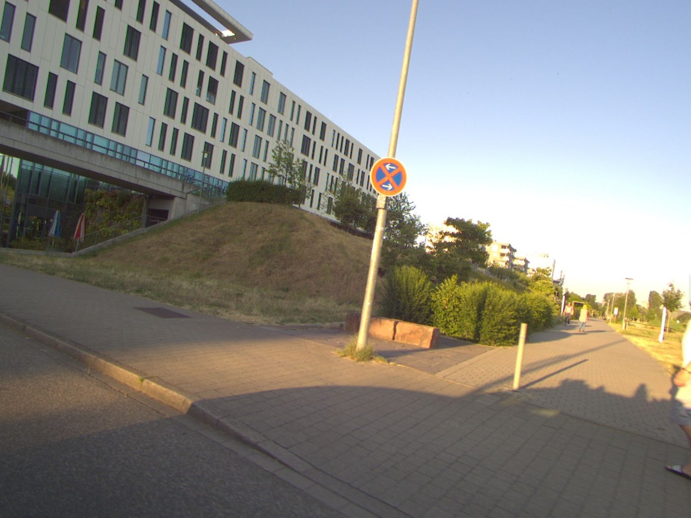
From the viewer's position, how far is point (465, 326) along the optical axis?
1077 centimetres

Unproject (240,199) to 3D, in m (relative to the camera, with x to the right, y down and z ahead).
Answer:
(-7.83, -4.25, 32.53)

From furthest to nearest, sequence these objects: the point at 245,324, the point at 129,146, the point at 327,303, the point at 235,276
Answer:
1. the point at 129,146
2. the point at 235,276
3. the point at 327,303
4. the point at 245,324

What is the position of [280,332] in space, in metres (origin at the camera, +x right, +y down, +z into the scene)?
(-1.20, 1.31, 7.98)

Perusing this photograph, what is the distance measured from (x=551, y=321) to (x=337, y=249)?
12.5 metres

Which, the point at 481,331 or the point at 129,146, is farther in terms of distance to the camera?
the point at 129,146

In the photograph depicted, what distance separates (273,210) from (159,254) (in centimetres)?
828

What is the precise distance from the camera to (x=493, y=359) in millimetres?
8070

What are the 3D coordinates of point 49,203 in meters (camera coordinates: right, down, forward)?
(-24.18, -4.29, 36.36)

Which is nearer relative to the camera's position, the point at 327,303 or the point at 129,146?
the point at 327,303

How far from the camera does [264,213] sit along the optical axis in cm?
2908

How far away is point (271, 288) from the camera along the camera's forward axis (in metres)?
18.5

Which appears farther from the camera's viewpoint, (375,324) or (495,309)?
(495,309)

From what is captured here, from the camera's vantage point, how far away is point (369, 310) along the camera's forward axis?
51.8 feet

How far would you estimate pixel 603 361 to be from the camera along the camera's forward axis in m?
10.5

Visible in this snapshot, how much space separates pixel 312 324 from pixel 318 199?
5975 centimetres

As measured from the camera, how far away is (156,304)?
32.1 feet

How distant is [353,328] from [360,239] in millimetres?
23048

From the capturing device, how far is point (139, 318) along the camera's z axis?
305 inches

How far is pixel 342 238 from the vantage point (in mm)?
25878

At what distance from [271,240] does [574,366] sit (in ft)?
61.0

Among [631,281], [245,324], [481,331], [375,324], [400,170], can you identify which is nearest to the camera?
[400,170]

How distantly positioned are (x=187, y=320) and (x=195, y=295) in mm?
3969
